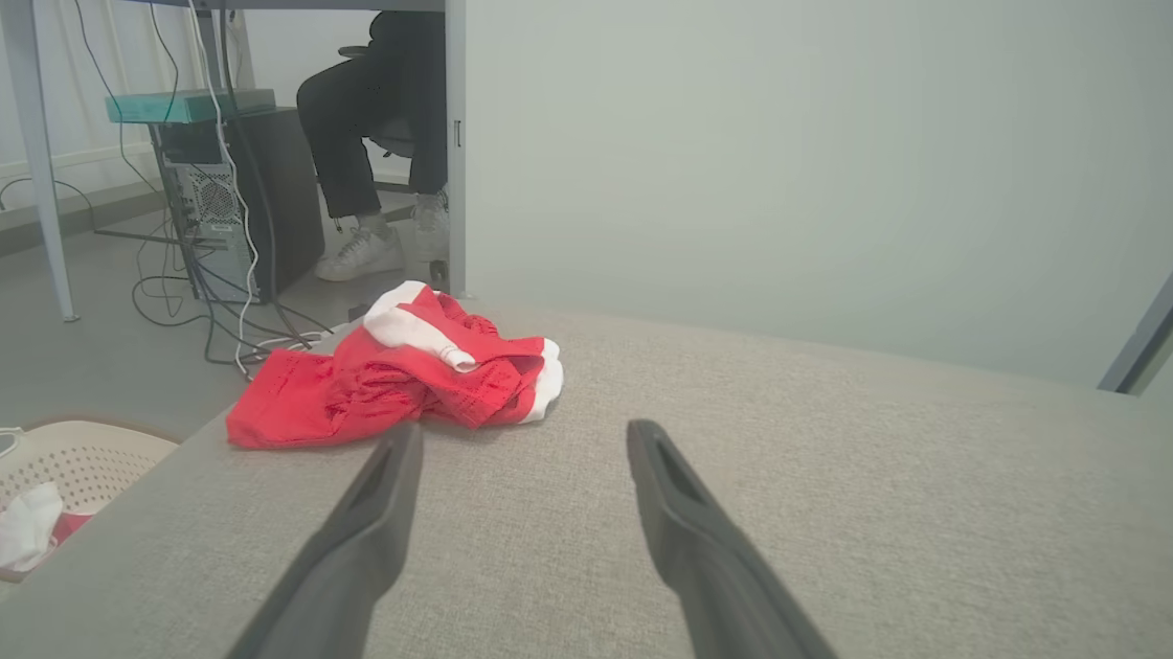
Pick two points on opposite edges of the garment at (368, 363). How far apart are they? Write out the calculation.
Physical size ≈ 20.1 cm
Endpoints: (257, 376), (552, 342)
Apparent size = sqrt((552 - 257)^2 + (376 - 342)^2) = 297 px
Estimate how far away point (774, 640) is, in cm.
6.1
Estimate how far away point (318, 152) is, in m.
1.33
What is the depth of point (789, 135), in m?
0.64
